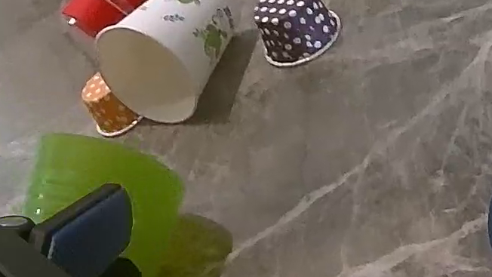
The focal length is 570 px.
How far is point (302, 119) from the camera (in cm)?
28.6
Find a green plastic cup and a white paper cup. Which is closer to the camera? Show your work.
Green plastic cup: pixel (72, 164), depth ~ 21.1 cm
White paper cup: pixel (160, 55), depth ~ 29.8 cm
Comparison: 21.1 < 29.8
Answer: green plastic cup
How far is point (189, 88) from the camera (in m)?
0.307
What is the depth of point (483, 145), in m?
0.226
